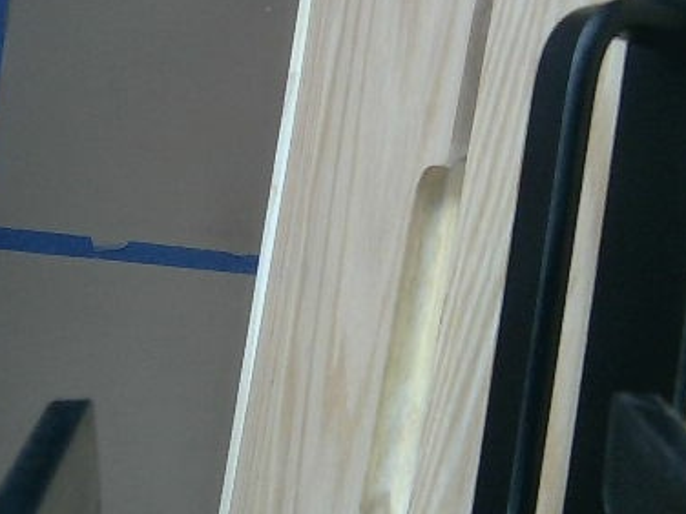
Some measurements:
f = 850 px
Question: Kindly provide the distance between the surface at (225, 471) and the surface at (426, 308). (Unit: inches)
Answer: approx. 7.2 in

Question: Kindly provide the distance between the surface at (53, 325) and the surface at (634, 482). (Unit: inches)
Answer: approx. 11.5 in

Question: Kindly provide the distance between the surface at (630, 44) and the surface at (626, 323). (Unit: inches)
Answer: approx. 2.4 in

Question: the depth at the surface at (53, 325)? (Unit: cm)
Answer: approx. 37.3 cm

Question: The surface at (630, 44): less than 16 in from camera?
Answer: yes

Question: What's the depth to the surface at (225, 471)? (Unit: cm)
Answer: approx. 41.7 cm

